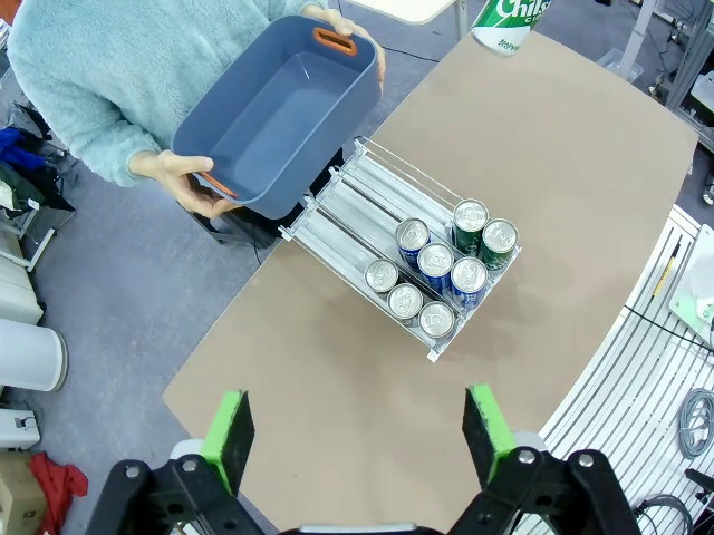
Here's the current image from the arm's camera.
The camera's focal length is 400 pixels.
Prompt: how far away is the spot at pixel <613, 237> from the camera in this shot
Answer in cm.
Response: 63.9 cm

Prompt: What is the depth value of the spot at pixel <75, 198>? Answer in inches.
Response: 88.3 in

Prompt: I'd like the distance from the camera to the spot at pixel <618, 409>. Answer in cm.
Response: 67.2 cm

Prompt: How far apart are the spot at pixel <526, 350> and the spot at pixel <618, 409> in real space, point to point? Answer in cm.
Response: 29.8 cm

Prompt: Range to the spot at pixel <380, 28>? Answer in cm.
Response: 202.5 cm

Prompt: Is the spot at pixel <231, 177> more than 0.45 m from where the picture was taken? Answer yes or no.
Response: Yes

